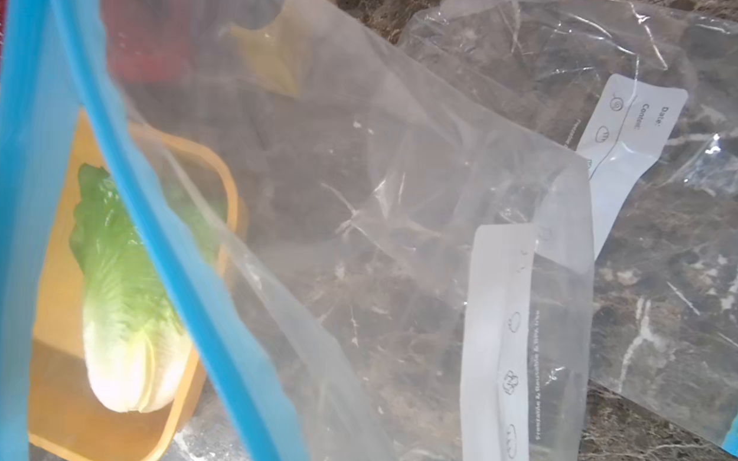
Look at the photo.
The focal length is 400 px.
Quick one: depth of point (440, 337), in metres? I'd say 0.334 metres.
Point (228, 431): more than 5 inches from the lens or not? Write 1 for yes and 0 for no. 1
